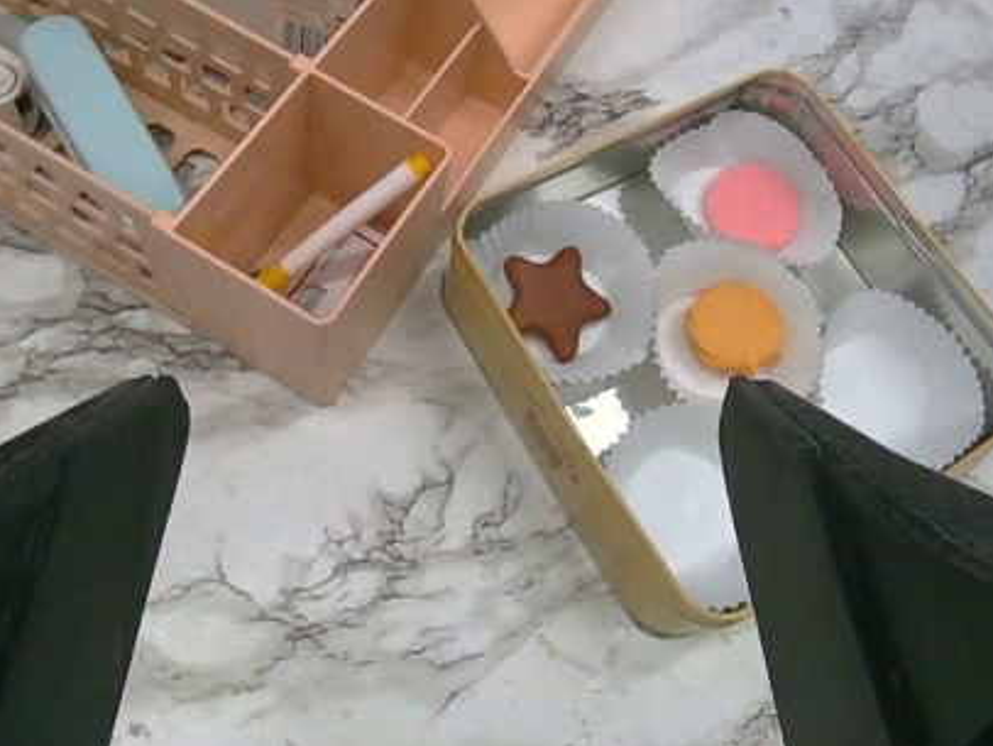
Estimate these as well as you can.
Input: Give the horizontal offset in the image from the fingertips to the brown star at <558, 304>. Use a full sentence.
Output: With respect to the gripper tips, the lateral displacement of the brown star at <558, 304> is 1.4 in right.
Input: Quick one: fingertip distance to the gold tin at <889, 250>? Use a full sentence.
Output: The separation between the fingertips and the gold tin at <889, 250> measures 12.8 in.
Input: What's the spacing between the jaw tips and the pink round cookie at <754, 201>? Reply in plain English.
Output: Straight-line range from the fingertips to the pink round cookie at <754, 201>: 12.9 in.
Input: Align with the white paper cup at <901, 380>: left or right? Use a full sentence.
Output: To bring the tool in line with the white paper cup at <901, 380>, nudge it right.
Input: Is the white paper cup at <901, 380> still farther away than 5 in along the line the tool tip is pointing?
Output: Yes
